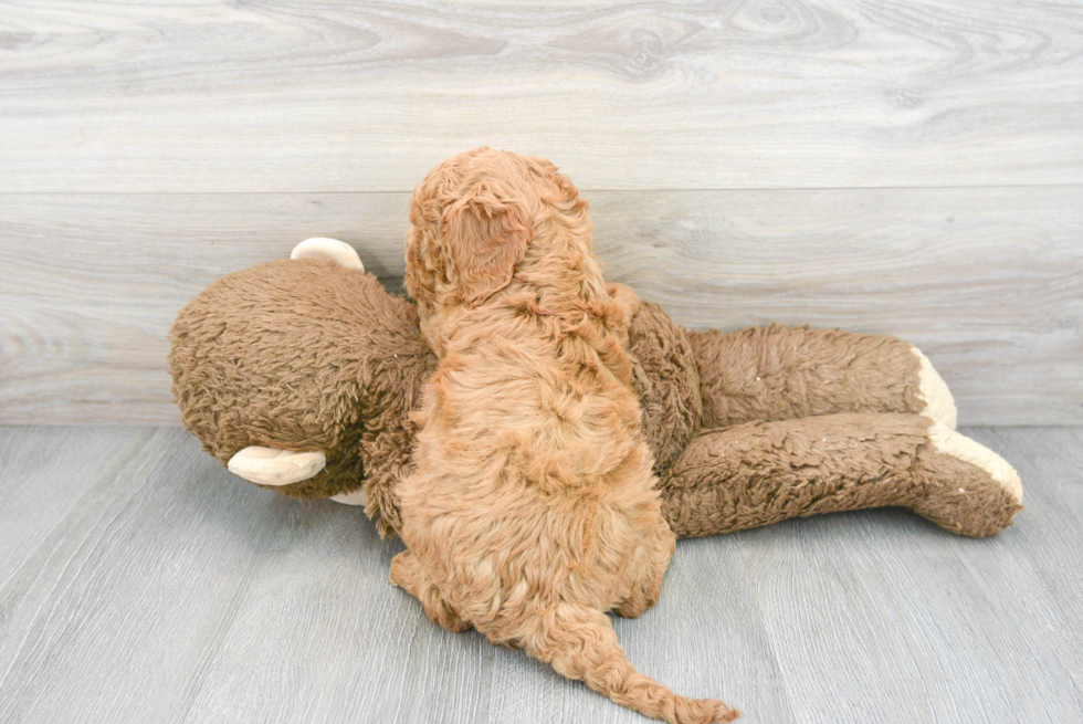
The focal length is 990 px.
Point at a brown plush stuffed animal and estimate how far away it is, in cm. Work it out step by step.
Pixel: (701, 405)
Endpoints: (170, 358), (1012, 471)
Size in pixels = √((1012 − 170)² + (471 − 358)²) = 850 px
True size ≈ 54.0 cm
Depth = focal length × true size / size in pixels = 990 × 54.0 / 850 = 62.9 cm
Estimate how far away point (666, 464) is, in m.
0.645
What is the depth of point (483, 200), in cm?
54.7
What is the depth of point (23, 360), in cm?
76.5
